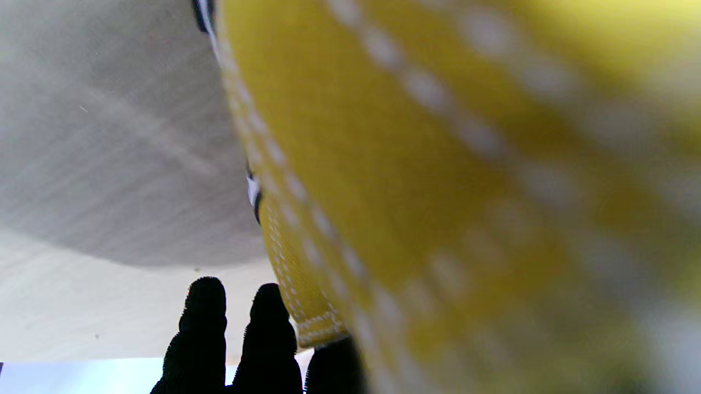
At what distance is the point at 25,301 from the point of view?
193 millimetres

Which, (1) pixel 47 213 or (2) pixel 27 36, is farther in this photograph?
(1) pixel 47 213

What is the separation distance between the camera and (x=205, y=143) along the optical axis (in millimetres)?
111

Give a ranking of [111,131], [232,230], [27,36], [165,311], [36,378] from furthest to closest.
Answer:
[36,378], [165,311], [232,230], [111,131], [27,36]

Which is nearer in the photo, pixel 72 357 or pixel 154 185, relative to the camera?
pixel 154 185

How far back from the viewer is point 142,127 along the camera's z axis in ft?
0.33

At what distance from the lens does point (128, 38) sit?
0.249 feet

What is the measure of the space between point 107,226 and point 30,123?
0.218 ft

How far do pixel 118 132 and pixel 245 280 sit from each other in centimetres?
16.8

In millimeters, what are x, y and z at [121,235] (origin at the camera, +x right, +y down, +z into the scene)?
(-112, 19, 151)

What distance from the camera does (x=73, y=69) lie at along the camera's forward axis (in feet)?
0.26

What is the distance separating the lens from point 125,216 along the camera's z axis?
0.14m

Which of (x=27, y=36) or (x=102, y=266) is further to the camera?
(x=102, y=266)

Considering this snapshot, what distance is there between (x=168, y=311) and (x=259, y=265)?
0.12 m

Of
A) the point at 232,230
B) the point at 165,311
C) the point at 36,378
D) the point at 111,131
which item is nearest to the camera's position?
the point at 111,131

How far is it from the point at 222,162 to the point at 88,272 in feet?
0.43

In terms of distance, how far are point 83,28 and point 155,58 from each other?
0.02 m

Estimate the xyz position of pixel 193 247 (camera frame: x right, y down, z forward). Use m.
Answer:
(-0.089, 0.029, 0.177)

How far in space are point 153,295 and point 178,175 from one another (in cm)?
15.6

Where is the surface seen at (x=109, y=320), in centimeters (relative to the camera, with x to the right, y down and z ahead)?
(-20.3, 10.6, 25.7)

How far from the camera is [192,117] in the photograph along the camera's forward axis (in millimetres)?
101

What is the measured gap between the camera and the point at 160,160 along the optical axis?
0.11m

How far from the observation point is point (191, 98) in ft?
0.31
